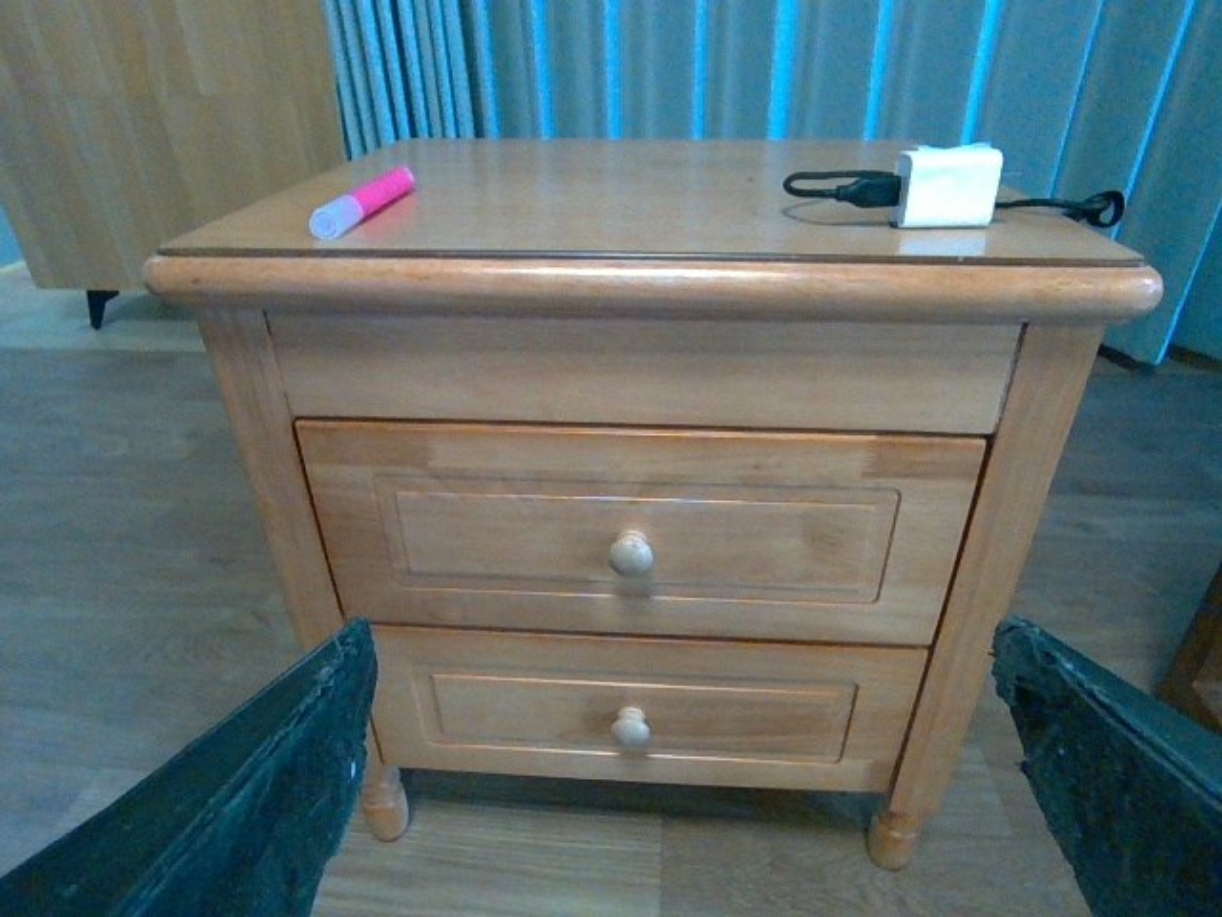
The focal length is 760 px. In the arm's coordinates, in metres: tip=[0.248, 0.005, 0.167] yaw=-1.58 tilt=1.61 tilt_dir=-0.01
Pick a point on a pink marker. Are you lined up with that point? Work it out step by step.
Pink marker: pixel (365, 201)
Spot straight below the gripper: below the picture
Gap right in the picture: about -0.146 m
Gap up in the picture: about 0.356 m
Picture right, in the arm's axes = (cos(yaw), sin(yaw)) = (cos(-1.58), sin(-1.58)) = (-0.009, -1.000)
Picture up, in the arm's axes = (-sin(yaw), cos(yaw)) = (1.000, -0.009)
Move = gap right * picture right + gap up * picture up = -0.146 * (-0.009, -1.000) + 0.356 * (1.000, -0.009) = (0.357, 0.143) m
Goal = tip + move = (0.248, 0.005) + (0.357, 0.143) = (0.605, 0.148) m
Length of the move = sqrt(0.357^2 + 0.143^2) = 0.385 m
Lined up (within 0.02 m)? 0.385 >= 0.02, so no
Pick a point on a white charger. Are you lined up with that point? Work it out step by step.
White charger: pixel (949, 186)
Spot straight below the gripper: below the picture
Gap right in the picture: about 0.157 m
Gap up in the picture: about 0.319 m
Picture right, in the arm's axes = (cos(yaw), sin(yaw)) = (cos(-1.58), sin(-1.58)) = (-0.009, -1.000)
Picture up, in the arm's axes = (-sin(yaw), cos(yaw)) = (1.000, -0.009)
Move = gap right * picture right + gap up * picture up = 0.157 * (-0.009, -1.000) + 0.319 * (1.000, -0.009) = (0.318, -0.160) m
Goal = tip + move = (0.248, 0.005) + (0.318, -0.160) = (0.566, -0.155) m
Length of the move = sqrt(0.318^2 + (-0.160)^2) = 0.356 m
Lined up (within 0.02 m)? 0.356 >= 0.02, so no
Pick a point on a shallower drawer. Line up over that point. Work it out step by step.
Shallower drawer: pixel (640, 713)
Spot straight below the gripper: below the picture
Gap right in the picture: about -0.001 m
Gap up in the picture: about 0.301 m
Picture right, in the arm's axes = (cos(yaw), sin(yaw)) = (cos(-1.58), sin(-1.58)) = (-0.009, -1.000)
Picture up, in the arm's axes = (-sin(yaw), cos(yaw)) = (1.000, -0.009)
Move = gap right * picture right + gap up * picture up = -0.001 * (-0.009, -1.000) + 0.301 * (1.000, -0.009) = (0.301, -0.002) m
Goal = tip + move = (0.248, 0.005) + (0.301, -0.002) = (0.549, 0.003) m
Length of the move = sqrt(0.301^2 + (-0.002)^2) = 0.301 m
Lined up already (within 0.02 m)? 0.301 >= 0.02, so no
